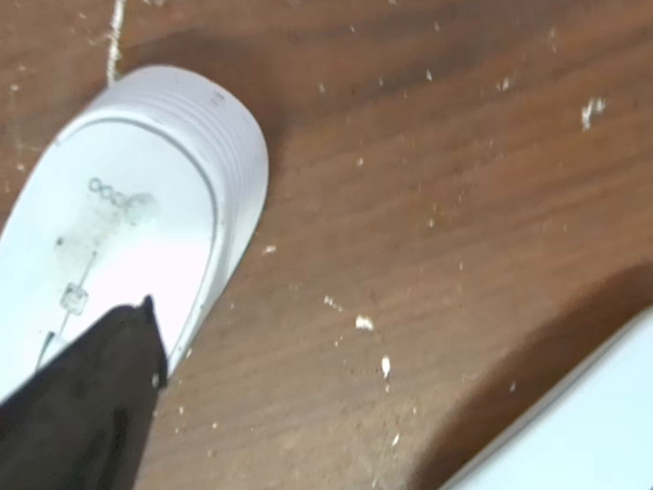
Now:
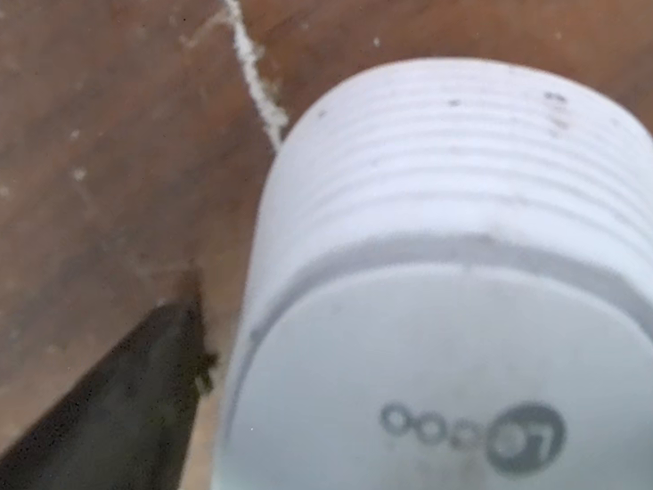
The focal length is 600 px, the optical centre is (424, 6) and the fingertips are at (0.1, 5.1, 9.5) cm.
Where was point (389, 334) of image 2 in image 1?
[105, 147]
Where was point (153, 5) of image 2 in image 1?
[83, 21]
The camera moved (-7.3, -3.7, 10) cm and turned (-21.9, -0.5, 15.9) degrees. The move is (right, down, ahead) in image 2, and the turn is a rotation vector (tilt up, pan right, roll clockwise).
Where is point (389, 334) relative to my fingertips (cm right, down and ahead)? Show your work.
Same point in image 1: (105, 147)
Lens distortion: small
Without the rotation = (105, 147) rotated by (21.9, 0.5, -15.9) degrees = (142, -5)
Parallax in y = -5 - 334 = -339 px
Pixels from centre = -5 - 6 = -11 px
Depth = (focal length * move down - pixels from centre * move ahead) / parallax = (600 * (-3.7) - (-11) * 10) / (-339) = (-2220 - (-110)) / (-339) = -2110 / (-339) = 6.2 cm
Right of the camera: about -0.4 cm
Down from the camera: about 3.2 cm
From the fingertips = (right, down, depth) - fingertips = (-0.4, 3.2, 6.2) - (0.1, 5.1, 9.5) = (-0.5, -1.9, -3.3) cm
Between the fingers? no
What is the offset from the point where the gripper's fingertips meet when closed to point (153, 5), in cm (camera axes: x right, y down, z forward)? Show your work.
Same point in image 1: (83, 21)
Lens distortion: small
Without the rotation = (83, 21) rotated by (21.9, 0.5, -15.9) degrees = (64, -115)
Parallax in y = -115 - 5 = -120 px
Pixels from centre = -115 - 6 = -121 px
Depth = (focal length * move down - pixels from centre * move ahead) / parallax = (600 * (-3.7) - (-121) * 10) / (-120) = (-2220 - (-1210)) / (-120) = -1010 / (-120) = 8.4 cm
Right of the camera = (x - centre x) * depth / focal length = (153 - 424) * 8.4 / 600 = -3.8 cm
Down from the camera = (y - centre y) * depth / focal length = (5 - 6) * 8.4 / 600 = 0.0 cm
From the fingertips = (right, down, depth) - fingertips = (-3.8, 0.0, 8.4) - (0.1, 5.1, 9.5) = (-3.9, -5.1, -1.1) cm
Between the fingers? no
